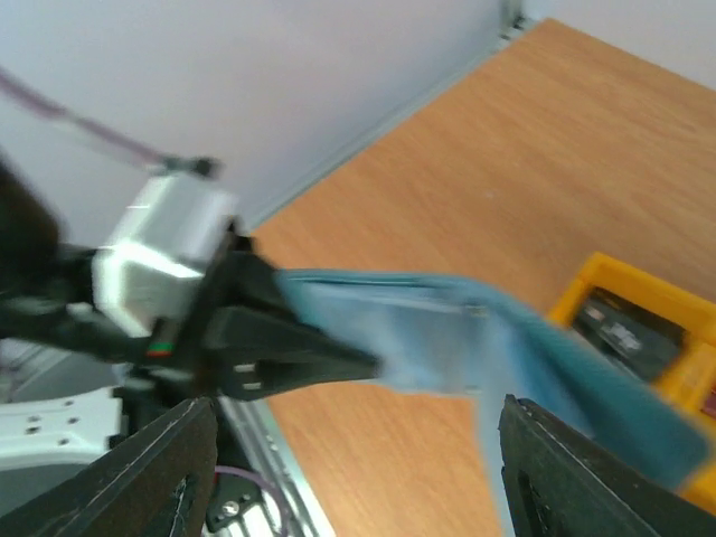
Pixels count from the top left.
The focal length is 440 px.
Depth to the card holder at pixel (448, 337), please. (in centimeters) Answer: The depth is 16.9 centimeters.
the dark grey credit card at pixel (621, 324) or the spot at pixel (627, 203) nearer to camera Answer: The dark grey credit card at pixel (621, 324) is closest.
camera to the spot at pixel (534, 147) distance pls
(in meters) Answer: 0.603 meters.
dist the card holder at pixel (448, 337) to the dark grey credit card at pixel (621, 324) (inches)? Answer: Looks like 13.7 inches.
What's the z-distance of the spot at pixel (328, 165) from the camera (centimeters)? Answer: The camera is 72.7 centimeters from the spot at pixel (328, 165).
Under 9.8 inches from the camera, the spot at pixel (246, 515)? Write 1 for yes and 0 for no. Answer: 0
